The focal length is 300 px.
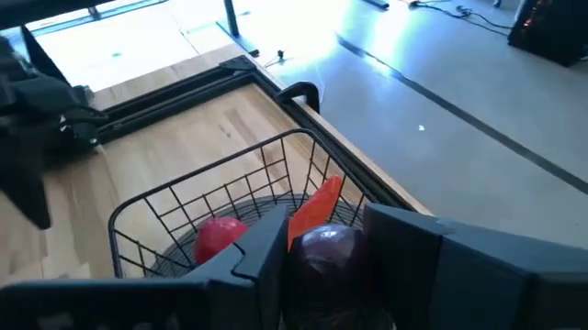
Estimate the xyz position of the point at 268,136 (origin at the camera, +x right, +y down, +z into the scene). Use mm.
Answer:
(-54, -52, 517)

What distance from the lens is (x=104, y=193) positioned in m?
0.451

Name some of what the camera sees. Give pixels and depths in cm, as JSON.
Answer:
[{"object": "dark purple eggplant", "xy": [327, 252], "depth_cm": 8.7}]

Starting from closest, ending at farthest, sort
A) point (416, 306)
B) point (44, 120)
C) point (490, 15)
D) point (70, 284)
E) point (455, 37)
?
1. point (70, 284)
2. point (416, 306)
3. point (44, 120)
4. point (455, 37)
5. point (490, 15)

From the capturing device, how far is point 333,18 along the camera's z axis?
9.171 ft

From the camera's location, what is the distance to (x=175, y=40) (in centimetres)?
260.6

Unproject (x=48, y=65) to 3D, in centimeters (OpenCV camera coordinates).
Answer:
(-86.7, -34.7, 101.4)

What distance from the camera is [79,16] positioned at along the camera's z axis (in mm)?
2919

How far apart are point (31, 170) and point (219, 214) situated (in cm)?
21.5

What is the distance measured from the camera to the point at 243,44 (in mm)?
2541

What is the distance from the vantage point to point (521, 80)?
2.113 metres

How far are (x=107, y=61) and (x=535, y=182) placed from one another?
307.5cm

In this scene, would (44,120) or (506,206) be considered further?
(506,206)

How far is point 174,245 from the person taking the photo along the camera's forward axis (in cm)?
38.1

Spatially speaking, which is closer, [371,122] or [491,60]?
[371,122]

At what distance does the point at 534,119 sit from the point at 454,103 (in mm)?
476

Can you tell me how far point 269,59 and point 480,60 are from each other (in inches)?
64.57

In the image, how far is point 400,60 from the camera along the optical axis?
7.572 ft
